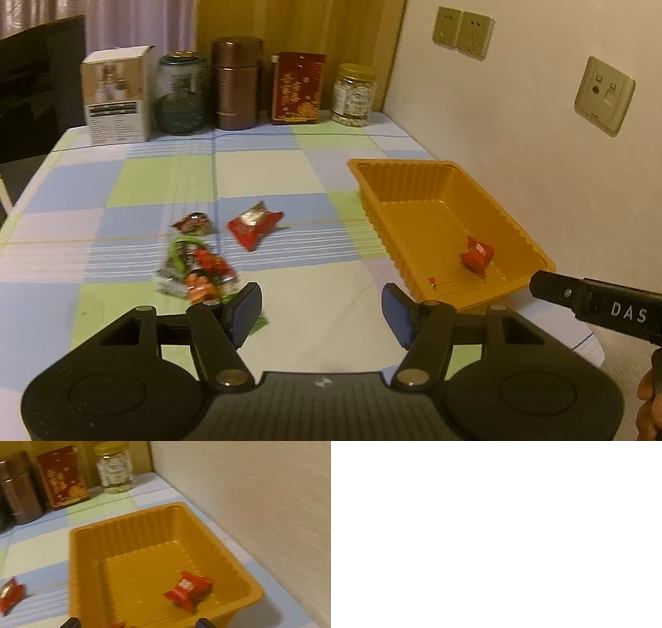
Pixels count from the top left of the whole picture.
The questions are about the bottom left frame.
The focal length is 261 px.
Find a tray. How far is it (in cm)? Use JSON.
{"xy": [83, 542], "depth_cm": 45.0}
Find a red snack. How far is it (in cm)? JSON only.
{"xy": [187, 589], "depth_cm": 34.1}
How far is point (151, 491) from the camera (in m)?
0.689
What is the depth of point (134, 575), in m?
0.428
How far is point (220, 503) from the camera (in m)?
0.468
